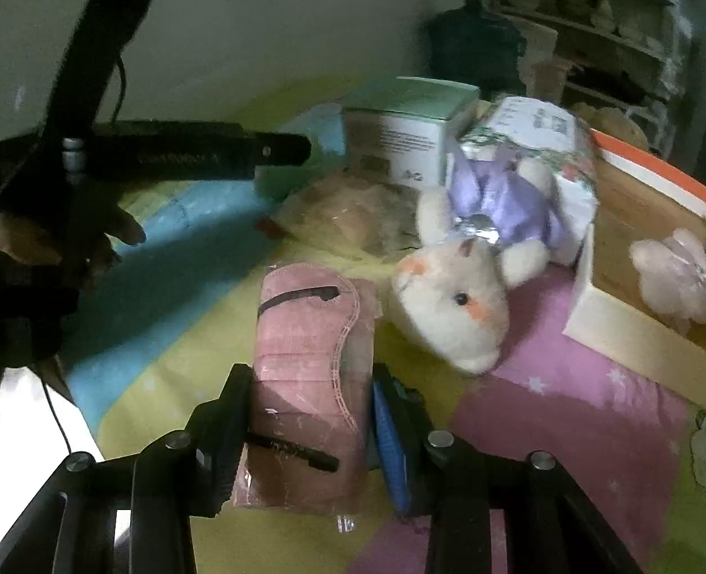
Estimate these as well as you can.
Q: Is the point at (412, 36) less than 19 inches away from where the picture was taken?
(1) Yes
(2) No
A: (2)
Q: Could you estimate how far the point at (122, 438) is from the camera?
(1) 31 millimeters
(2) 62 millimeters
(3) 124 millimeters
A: (3)
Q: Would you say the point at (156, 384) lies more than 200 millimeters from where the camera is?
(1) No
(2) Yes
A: (1)
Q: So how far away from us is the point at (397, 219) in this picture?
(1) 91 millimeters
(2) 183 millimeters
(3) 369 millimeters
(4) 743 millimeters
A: (2)
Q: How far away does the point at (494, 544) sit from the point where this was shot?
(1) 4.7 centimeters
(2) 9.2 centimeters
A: (2)
